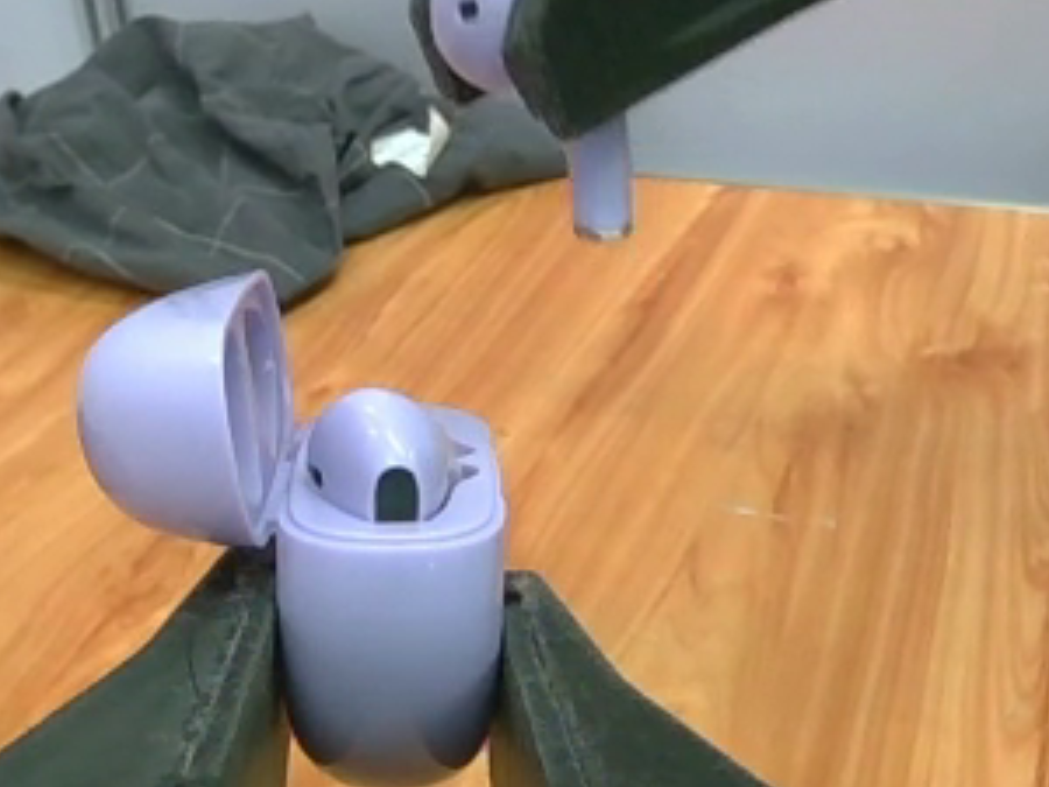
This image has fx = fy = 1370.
How much jaw opening does the pale lavender earbud at (382, 452) require? Give it in m. Number only.

0.013

Let me check the distance from the lavender charging case at (389, 603) to the lid at (187, 383). Give it in m. Number only.

0.025

Checking: how far is the lid at (187, 383) from my camera right now? Give it in m. Number only.

0.113

